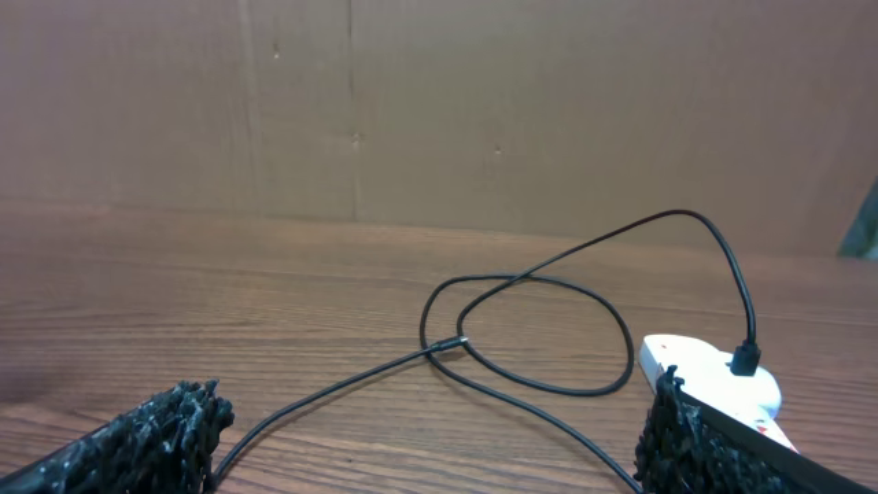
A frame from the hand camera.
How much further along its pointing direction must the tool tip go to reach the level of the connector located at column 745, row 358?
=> ~6.2 in.
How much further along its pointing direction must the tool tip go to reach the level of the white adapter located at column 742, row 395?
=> ~5.7 in.
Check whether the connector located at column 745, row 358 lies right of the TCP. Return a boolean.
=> True
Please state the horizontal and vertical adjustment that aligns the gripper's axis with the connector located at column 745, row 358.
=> 7.8 in to the right, then 4.5 in down.
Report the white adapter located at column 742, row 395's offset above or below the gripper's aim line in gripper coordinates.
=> 5.2 in down.
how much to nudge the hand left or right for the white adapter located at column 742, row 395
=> 7.6 in to the right.
